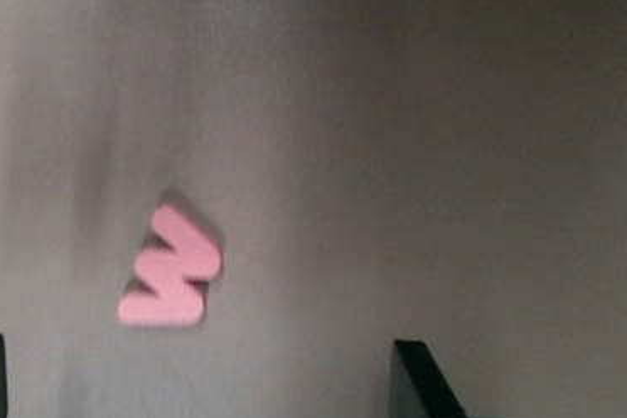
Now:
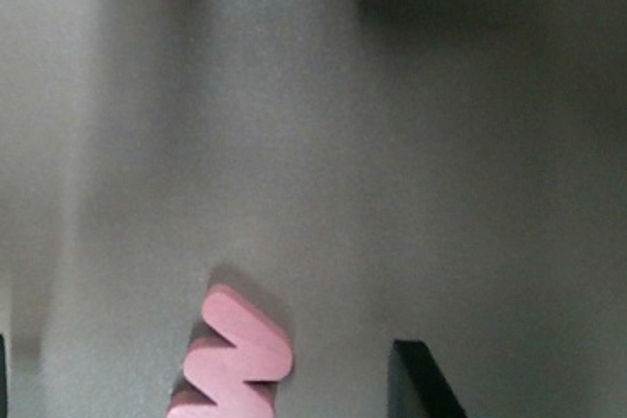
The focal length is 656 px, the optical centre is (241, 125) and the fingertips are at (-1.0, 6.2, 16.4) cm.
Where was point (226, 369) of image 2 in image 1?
[168, 269]
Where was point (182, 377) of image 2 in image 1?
[133, 274]
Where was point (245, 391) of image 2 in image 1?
[182, 288]
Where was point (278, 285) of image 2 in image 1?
[213, 206]
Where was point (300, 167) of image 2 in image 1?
[235, 114]
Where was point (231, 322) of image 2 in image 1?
[174, 232]
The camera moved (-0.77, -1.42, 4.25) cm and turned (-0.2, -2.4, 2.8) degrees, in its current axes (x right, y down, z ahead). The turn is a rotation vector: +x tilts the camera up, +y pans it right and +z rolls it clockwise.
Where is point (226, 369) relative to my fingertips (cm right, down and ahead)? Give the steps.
In image 1: (168, 269)
Lens distortion: small
With the camera's turn undone = (168, 269) rotated by (0.2, 2.4, -2.8) degrees = (203, 269)
Parallax in y = 269 − 369 = -100 px
Pixels from centre = 269 − 125 = 144 px
Depth = (focal length × move down − pixels from centre × move ahead) ÷ parallax = (656 × (-1.42) − 144 × 4.25) ÷ (-100) = (-931.52 − 612) ÷ (-100) = -1543.52 ÷ (-100) = 15.4 cm
Right of the camera = (x − centre x) × depth ÷ focal length = (226 − 241) × 15.4 ÷ 656 = -0.4 cm
Down from the camera = (y − centre y) × depth ÷ focal length = (369 − 125) × 15.4 ÷ 656 = 5.7 cm
Offset = (right, down, depth) − fingertips = (-0.4, 5.7, 15.4) − (-1.0, 6.2, 16.4) = (0.6, -0.5, -1.0) cm
Is that point where the fingertips would close? yes
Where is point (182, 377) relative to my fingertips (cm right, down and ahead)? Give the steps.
In image 1: (133, 274)
Lens distortion: small
With the camera's turn undone = (133, 274) rotated by (0.2, 2.4, -2.8) degrees = (168, 275)
Parallax in y = 275 − 377 = -102 px
Pixels from centre = 275 − 125 = 150 px
Depth = (focal length × move down − pixels from centre × move ahead) ÷ parallax = (656 × (-1.42) − 150 × 4.25) ÷ (-102) = (-931.52 − 637.5) ÷ (-102) = -1569.02 ÷ (-102) = 15.4 cm
Right of the camera = (x − centre x) × depth ÷ focal length = (182 − 241) × 15.4 ÷ 656 = -1.4 cm
Down from the camera = (y − centre y) × depth ÷ focal length = (377 − 125) × 15.4 ÷ 656 = 5.9 cm
Offset = (right, down, depth) − fingertips = (-1.4, 5.9, 15.4) − (-1.0, 6.2, 16.4) = (-0.4, -0.3, -1.0) cm
Is that point where the fingertips would close? yes
